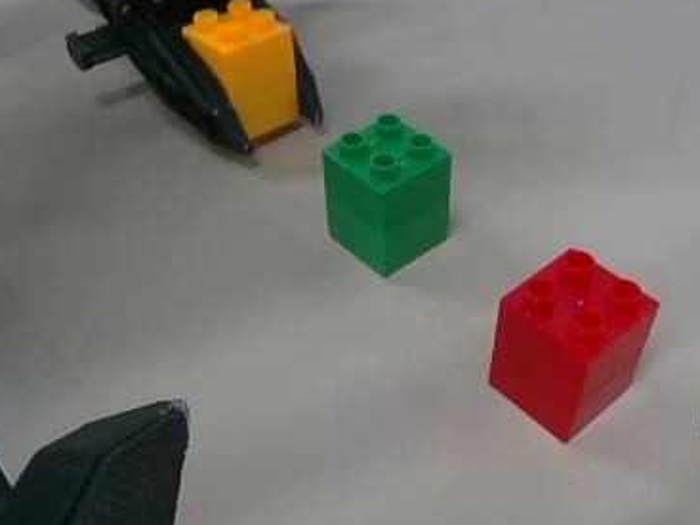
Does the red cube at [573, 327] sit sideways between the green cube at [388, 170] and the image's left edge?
no
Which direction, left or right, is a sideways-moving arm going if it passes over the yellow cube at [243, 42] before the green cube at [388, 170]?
right
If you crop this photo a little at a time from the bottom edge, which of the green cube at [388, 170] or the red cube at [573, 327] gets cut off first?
the red cube
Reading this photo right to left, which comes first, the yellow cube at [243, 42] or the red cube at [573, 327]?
the red cube
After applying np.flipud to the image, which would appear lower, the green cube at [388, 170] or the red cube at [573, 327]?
the green cube
